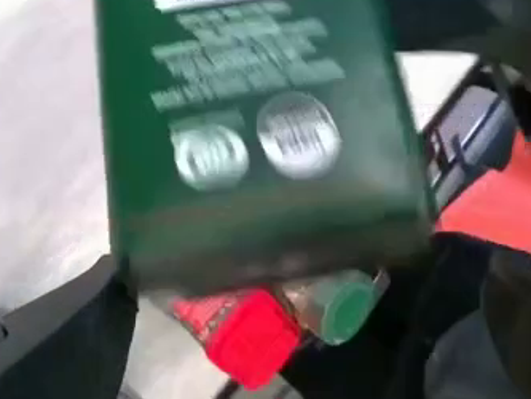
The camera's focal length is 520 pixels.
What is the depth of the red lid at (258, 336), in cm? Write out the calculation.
Actual span ~ 4.5 cm
Endpoints: (228, 373), (282, 308)
Span in the image = sqrt((282 - 228)**2 + (373 - 308)**2) = 85 px
Depth = focal length * actual span / span in the image = 520 * 4.5 / 85 = 27.5 cm
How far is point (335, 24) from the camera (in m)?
0.098
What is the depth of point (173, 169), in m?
0.092
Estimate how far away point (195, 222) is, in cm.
9.0
